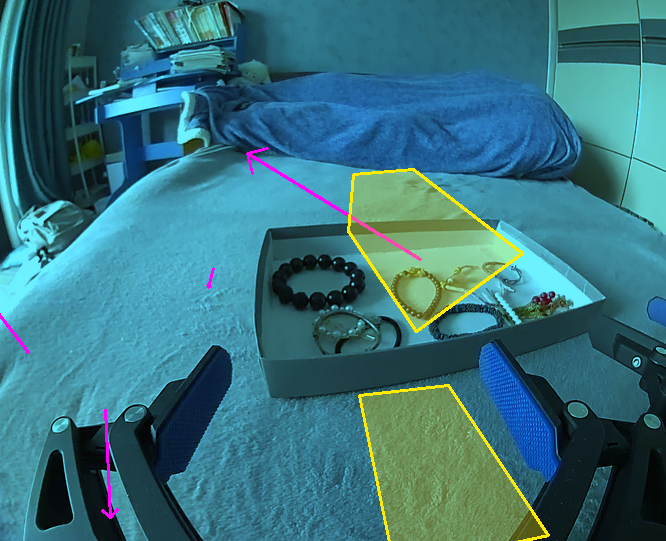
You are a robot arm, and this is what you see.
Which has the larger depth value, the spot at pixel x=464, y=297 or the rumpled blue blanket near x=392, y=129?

Looks like the rumpled blue blanket near x=392, y=129.

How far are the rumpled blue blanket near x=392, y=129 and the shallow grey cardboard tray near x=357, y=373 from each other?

That's roughly 87.6 cm.

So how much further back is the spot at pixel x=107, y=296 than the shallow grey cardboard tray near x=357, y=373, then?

The gap is 8.0 cm.

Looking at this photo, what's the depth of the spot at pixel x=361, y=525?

Around 10.9 cm.

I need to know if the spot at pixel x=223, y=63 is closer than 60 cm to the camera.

no

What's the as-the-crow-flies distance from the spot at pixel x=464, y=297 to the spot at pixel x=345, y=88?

They're about 105.6 cm apart.

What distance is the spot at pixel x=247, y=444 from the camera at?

The depth is 14.9 cm.

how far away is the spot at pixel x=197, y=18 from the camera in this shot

The camera is 111.9 cm from the spot at pixel x=197, y=18.

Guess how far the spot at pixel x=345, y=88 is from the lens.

104.1 cm, roughly.

